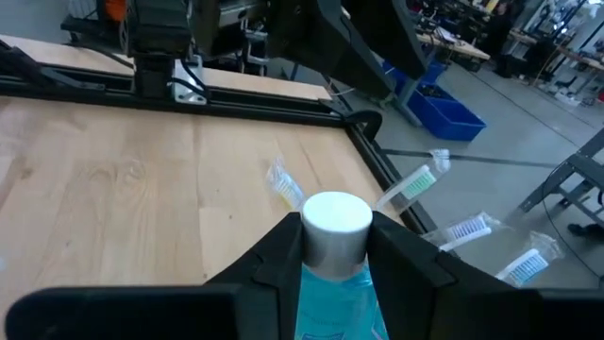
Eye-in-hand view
Guess how far the spot at pixel (469, 189) is from the lens. Answer in m. Number only.
2.32
How distant is the spot at pixel (157, 92) from the spot at pixel (566, 234), in m? Number only.
2.90
Determine the additional camera distance of the spot at pixel (444, 39) over the spot at pixel (310, 321). Answer in m. Number only.
2.28
Which of the spot at pixel (502, 30) and the spot at pixel (566, 234) is at the front, depth-wise?
spot at pixel (566, 234)
